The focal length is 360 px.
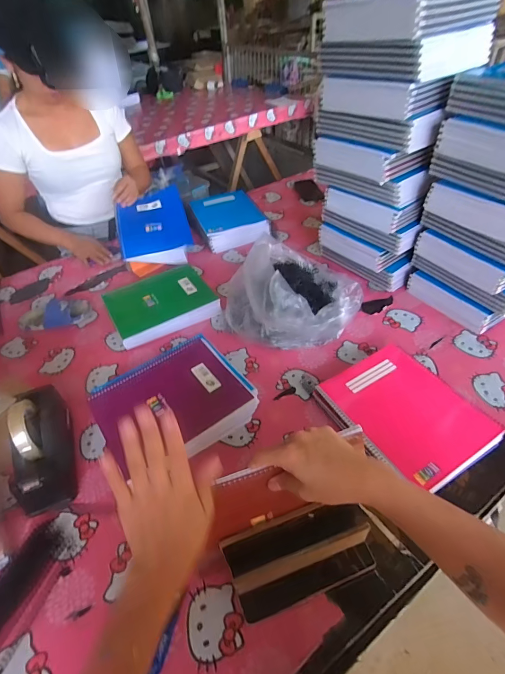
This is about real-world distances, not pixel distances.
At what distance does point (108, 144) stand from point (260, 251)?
0.738 metres

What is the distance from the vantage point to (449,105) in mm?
697

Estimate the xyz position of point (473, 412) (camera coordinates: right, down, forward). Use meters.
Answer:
(0.402, 0.136, 0.664)

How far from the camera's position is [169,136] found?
2201 millimetres

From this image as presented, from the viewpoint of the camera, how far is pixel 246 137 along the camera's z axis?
8.460 ft

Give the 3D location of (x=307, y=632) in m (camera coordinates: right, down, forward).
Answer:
(0.071, 0.385, 0.476)

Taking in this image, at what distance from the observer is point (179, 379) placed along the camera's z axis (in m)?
0.718

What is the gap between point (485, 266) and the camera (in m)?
0.752

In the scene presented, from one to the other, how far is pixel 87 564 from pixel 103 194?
3.690 feet

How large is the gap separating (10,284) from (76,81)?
2.085 feet

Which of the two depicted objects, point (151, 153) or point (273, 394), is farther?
point (151, 153)

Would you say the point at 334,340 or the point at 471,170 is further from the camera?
the point at 334,340

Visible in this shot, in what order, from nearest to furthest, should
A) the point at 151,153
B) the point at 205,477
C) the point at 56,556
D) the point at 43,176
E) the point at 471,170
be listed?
the point at 205,477 < the point at 56,556 < the point at 471,170 < the point at 43,176 < the point at 151,153

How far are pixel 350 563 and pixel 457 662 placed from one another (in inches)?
40.05

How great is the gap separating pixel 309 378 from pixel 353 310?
0.605 ft

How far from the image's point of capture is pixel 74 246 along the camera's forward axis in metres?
1.201

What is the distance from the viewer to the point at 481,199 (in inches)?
27.59

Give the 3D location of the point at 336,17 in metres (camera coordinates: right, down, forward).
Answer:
(0.162, -0.612, 0.699)

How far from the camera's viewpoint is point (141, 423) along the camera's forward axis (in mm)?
368

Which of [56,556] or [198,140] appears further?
[198,140]

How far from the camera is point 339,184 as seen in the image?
0.897 m

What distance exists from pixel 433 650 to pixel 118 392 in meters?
1.279

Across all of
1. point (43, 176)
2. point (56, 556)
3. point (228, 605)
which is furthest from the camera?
point (43, 176)
